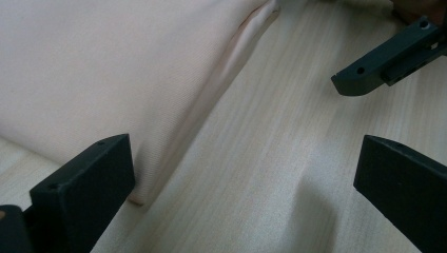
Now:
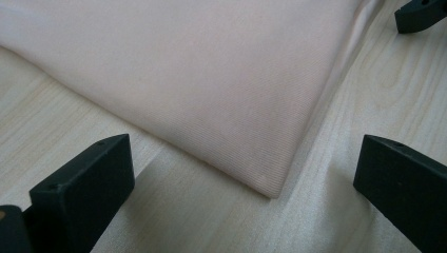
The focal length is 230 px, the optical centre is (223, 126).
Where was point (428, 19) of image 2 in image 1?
moved
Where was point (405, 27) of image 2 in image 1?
moved
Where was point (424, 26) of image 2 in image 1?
moved
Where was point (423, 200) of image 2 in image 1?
on the gripper
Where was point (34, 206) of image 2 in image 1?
on the gripper
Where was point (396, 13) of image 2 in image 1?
moved
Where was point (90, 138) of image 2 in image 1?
out of view
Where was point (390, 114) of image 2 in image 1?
out of view
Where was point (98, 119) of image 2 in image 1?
out of view
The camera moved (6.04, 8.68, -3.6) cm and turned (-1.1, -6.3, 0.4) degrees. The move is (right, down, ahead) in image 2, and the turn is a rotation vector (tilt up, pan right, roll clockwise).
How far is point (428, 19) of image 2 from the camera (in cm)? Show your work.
In image 1: it moved, so can't triangulate
Depth ≈ 12.2 cm
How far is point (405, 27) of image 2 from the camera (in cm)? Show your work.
In image 1: it moved, so can't triangulate
Depth ≈ 12.9 cm
